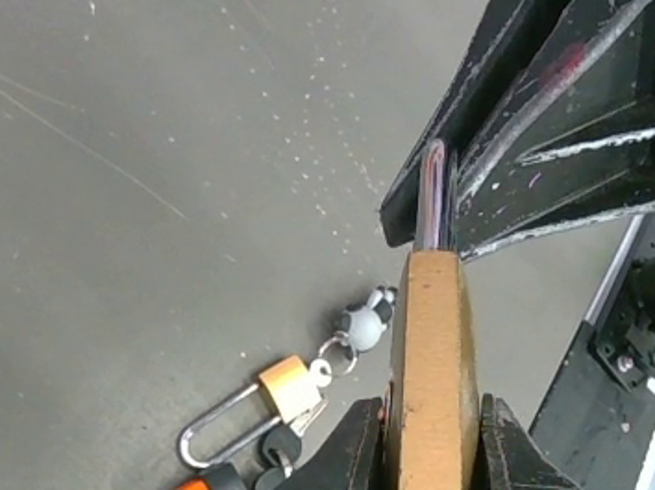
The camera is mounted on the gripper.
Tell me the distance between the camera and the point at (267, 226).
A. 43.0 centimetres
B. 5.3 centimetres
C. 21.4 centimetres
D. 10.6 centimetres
A
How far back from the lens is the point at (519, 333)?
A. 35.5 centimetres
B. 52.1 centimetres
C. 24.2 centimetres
B
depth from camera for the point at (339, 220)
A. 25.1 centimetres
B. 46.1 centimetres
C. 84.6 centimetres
B
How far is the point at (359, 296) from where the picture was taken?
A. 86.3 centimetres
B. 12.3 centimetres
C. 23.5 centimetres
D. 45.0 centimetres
D
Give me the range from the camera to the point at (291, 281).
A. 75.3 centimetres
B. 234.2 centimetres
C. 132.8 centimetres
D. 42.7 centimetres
D
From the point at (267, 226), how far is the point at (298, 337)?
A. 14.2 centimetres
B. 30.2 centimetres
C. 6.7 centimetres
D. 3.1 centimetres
C
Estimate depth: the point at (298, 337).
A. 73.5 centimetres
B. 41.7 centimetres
B
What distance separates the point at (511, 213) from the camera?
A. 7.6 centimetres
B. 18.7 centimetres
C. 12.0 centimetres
B
